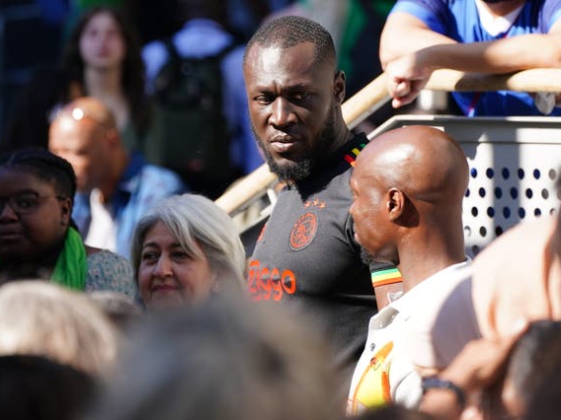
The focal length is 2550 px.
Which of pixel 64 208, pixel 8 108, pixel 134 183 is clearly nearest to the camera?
pixel 64 208

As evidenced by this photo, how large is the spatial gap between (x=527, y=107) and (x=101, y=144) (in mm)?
4381

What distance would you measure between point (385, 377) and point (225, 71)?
805cm

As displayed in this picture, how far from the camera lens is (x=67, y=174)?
10042 millimetres

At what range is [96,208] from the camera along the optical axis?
12887 millimetres

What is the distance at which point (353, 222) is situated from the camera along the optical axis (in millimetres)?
7691

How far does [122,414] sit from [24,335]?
1.25 meters

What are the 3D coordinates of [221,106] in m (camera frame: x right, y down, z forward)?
(-0.34, -0.59, 14.60)

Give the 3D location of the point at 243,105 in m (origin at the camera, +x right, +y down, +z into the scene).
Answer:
(-0.21, -0.61, 14.66)

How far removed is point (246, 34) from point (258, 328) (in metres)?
12.9

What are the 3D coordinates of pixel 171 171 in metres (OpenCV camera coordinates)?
(-0.63, -0.22, 14.65)

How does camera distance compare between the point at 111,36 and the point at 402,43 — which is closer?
the point at 402,43

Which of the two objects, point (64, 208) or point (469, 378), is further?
point (64, 208)

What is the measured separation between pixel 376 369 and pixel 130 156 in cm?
678

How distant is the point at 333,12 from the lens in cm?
1470

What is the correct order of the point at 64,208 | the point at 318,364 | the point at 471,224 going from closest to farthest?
the point at 318,364, the point at 471,224, the point at 64,208

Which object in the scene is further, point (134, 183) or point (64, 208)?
point (134, 183)

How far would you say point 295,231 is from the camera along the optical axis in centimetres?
800

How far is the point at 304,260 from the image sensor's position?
25.6ft

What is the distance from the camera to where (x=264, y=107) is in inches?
328

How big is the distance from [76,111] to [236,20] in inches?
180

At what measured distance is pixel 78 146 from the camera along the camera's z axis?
42.3ft

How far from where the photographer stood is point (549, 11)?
8.86m
